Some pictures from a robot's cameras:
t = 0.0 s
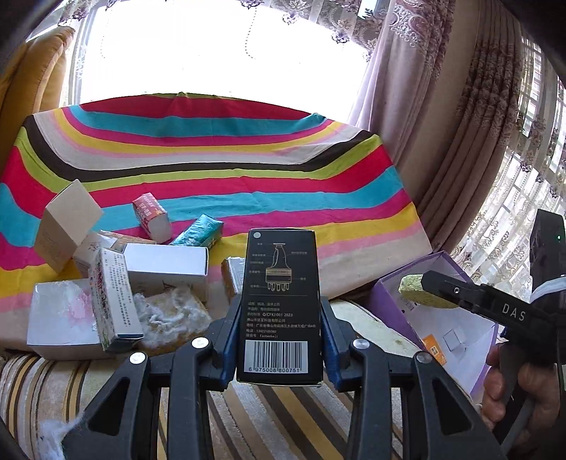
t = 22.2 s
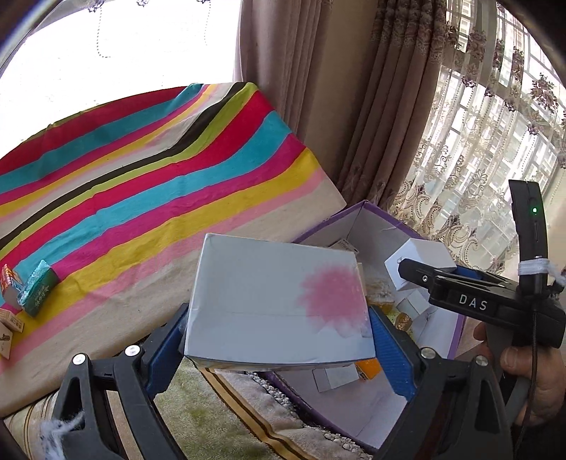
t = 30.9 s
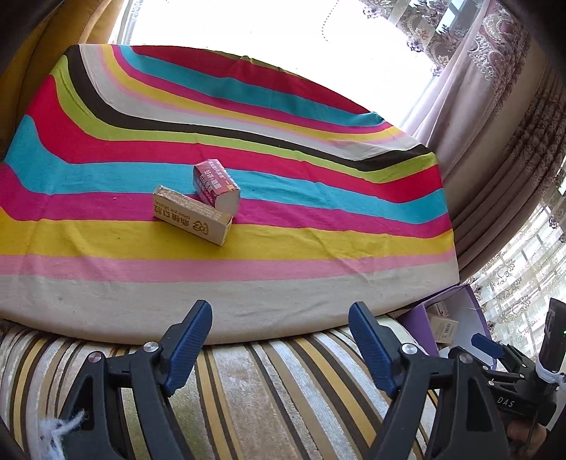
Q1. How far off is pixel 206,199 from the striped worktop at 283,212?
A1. They're about 0.100 metres apart.

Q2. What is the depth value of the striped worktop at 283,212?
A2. The camera is 0.269 metres from the striped worktop at 283,212.

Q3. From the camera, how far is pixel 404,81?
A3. Approximately 0.528 metres.

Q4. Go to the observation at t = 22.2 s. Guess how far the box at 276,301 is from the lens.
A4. The box at 276,301 sits about 0.095 metres away.

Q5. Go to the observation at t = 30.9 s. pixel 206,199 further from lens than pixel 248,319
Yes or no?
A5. Yes.

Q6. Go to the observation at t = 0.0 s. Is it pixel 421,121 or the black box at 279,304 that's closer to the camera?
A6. Pretty sure it's the black box at 279,304.

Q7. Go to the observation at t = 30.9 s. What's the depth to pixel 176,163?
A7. Depth: 0.253 metres.

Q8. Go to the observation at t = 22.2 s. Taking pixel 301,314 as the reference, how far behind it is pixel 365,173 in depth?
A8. Close to 0.794 metres.

